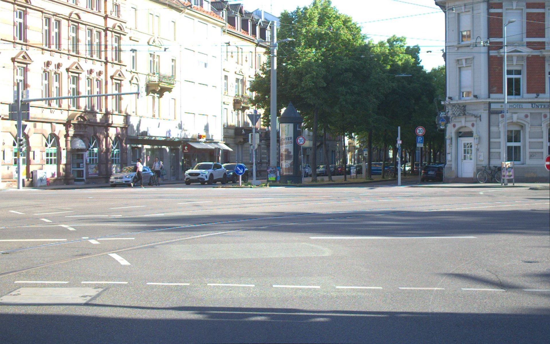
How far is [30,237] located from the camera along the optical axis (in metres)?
17.0

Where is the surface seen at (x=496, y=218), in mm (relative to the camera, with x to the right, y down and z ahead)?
(5083, 1115, 22325)

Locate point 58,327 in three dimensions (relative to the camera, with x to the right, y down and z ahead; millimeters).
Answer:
(-1791, 1312, 8178)

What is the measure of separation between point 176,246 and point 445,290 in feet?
18.2

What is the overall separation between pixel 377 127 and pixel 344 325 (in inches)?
2789

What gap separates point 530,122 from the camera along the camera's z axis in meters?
57.6

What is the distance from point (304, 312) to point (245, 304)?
2.31 feet

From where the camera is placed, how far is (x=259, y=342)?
7.74 metres

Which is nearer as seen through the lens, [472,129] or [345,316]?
[345,316]

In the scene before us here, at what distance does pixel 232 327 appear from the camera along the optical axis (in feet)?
27.5

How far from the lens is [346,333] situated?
8284 millimetres

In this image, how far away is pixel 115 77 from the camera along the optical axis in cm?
7360

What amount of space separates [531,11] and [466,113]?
7005 mm

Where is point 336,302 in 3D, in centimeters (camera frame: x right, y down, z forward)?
(64, 135, 992)

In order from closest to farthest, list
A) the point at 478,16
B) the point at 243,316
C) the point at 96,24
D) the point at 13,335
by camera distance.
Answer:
1. the point at 13,335
2. the point at 243,316
3. the point at 478,16
4. the point at 96,24

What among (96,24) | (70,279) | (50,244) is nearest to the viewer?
(70,279)

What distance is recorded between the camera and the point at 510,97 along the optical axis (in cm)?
5738

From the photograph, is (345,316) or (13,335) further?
(345,316)

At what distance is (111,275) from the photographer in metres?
11.6

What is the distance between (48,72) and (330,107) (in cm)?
2024

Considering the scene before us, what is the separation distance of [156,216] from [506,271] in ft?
37.2

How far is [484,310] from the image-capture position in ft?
31.2
